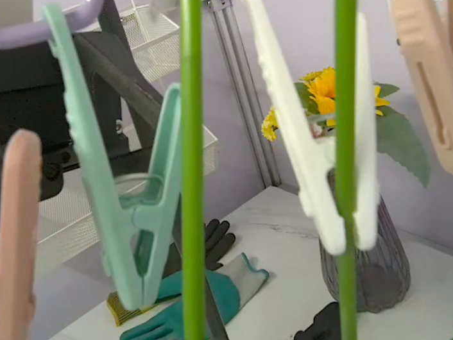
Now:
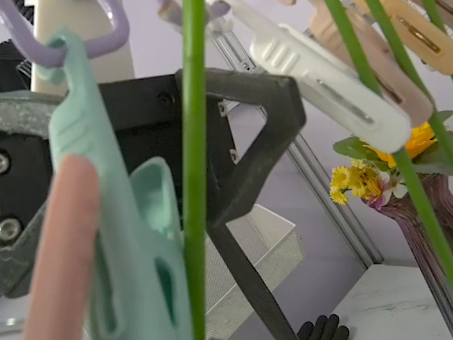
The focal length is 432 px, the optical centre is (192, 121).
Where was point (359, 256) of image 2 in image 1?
[262, 175]
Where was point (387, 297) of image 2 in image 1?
[275, 218]
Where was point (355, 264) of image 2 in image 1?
[256, 181]
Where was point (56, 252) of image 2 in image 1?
moved
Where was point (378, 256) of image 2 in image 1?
[277, 180]
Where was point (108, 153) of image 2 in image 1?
moved
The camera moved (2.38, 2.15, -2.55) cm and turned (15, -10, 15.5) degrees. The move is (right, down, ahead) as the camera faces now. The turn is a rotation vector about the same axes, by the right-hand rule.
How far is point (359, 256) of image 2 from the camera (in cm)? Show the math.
Match in image 1: (262, 175)
Lens distortion: small, but non-square pixels can throw off triangulation
Estimated depth ≈ 82.9 cm
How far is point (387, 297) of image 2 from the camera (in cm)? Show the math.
Match in image 1: (275, 218)
Lens distortion: small, but non-square pixels can throw off triangulation
Estimated depth ≈ 69.1 cm
